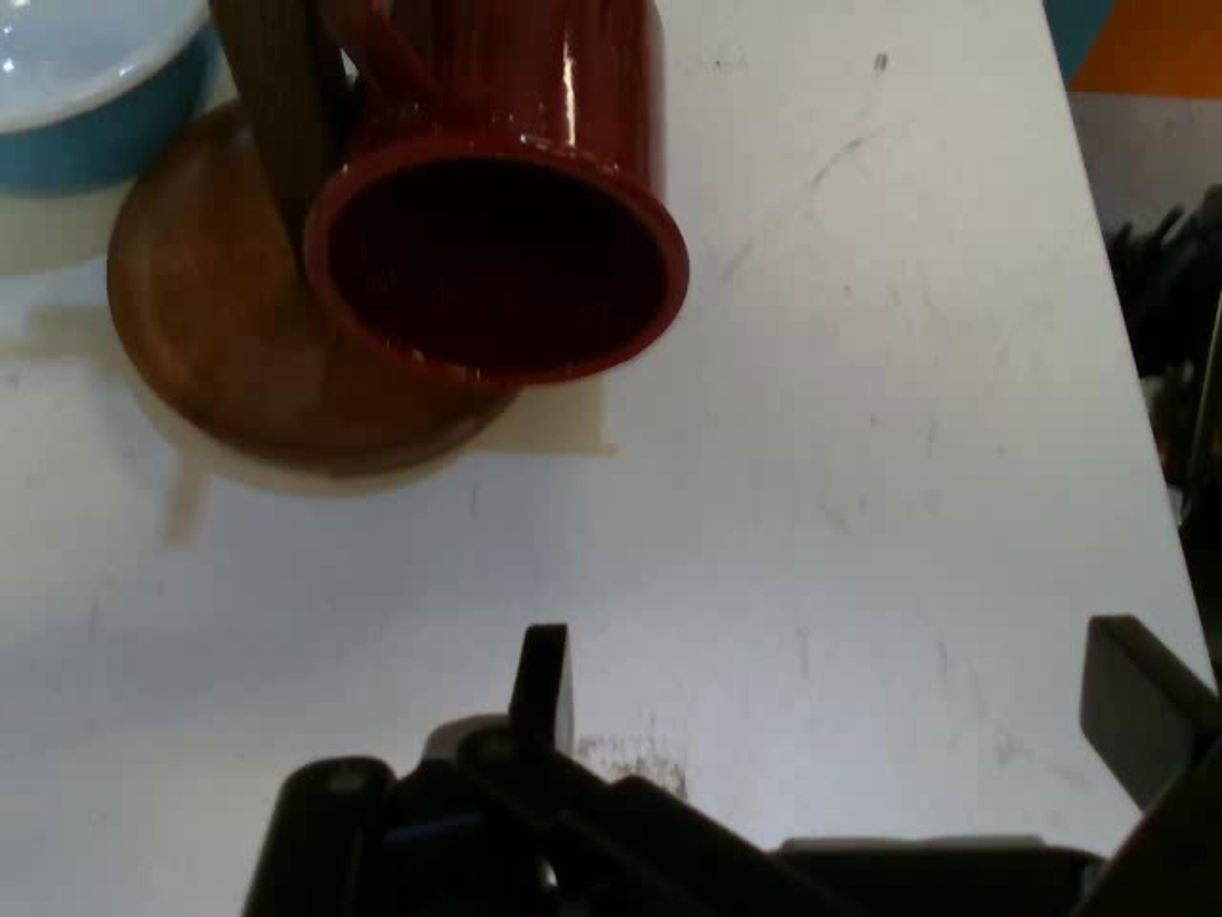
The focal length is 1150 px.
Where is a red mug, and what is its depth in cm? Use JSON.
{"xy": [493, 239], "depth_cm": 36.2}
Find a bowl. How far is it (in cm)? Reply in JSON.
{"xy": [104, 77], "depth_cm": 34.3}
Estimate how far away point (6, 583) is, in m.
0.355
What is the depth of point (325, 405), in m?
0.368
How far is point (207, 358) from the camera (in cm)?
37.3
